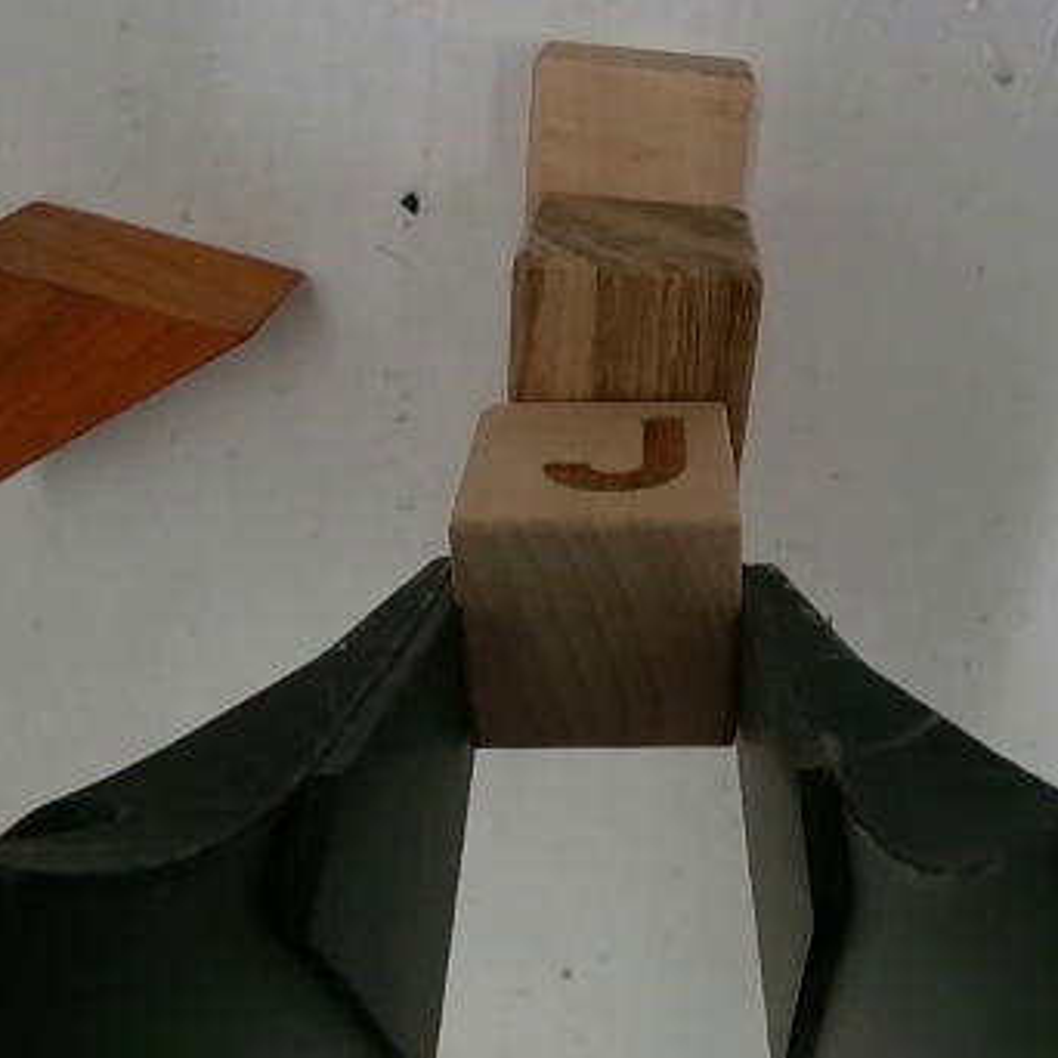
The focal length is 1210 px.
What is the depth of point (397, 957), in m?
0.10
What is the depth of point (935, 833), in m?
0.07
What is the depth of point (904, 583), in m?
0.21
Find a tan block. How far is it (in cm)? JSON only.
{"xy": [595, 533], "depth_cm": 12.2}
